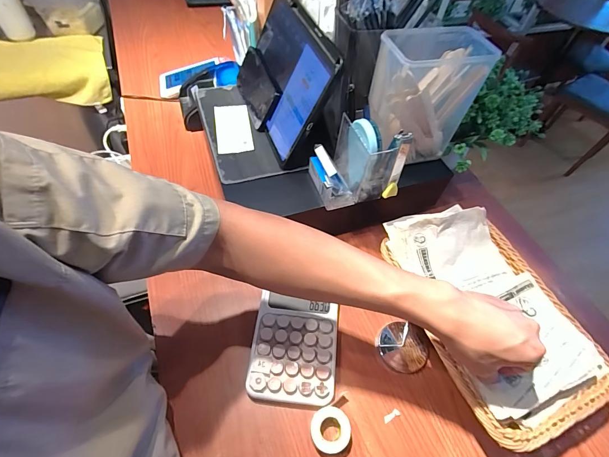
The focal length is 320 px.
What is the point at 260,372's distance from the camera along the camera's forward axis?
0.390 m

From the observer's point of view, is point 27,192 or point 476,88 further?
point 476,88

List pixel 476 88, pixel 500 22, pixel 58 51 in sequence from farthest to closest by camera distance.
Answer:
1. pixel 500 22
2. pixel 58 51
3. pixel 476 88

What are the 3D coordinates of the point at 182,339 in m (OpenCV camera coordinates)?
(-0.167, 0.152, 0.433)

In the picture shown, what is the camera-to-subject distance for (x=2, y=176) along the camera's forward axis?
6.85 inches

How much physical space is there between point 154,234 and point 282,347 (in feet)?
0.815

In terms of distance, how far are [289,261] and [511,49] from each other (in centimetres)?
218.3

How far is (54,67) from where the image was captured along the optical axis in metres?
0.922

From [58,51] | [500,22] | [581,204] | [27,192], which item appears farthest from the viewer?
[500,22]

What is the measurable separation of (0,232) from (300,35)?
443mm

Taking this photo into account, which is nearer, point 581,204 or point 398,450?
point 398,450

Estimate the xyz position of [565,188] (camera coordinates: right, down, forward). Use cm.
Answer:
(168.6, -25.5, 200.7)

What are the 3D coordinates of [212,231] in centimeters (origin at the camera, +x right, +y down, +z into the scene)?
(-7.8, 0.3, 27.2)

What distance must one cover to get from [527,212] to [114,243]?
204.3 centimetres

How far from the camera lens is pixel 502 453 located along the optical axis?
0.375 meters

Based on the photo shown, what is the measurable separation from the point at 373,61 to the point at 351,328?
0.379 meters

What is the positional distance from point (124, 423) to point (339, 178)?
1.147 ft

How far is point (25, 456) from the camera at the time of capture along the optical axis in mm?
188

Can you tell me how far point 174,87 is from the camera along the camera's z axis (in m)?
0.724

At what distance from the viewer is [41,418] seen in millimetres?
201

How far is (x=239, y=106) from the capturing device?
58.0 centimetres

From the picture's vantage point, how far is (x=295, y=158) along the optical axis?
486 mm

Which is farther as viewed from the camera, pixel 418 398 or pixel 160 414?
pixel 418 398
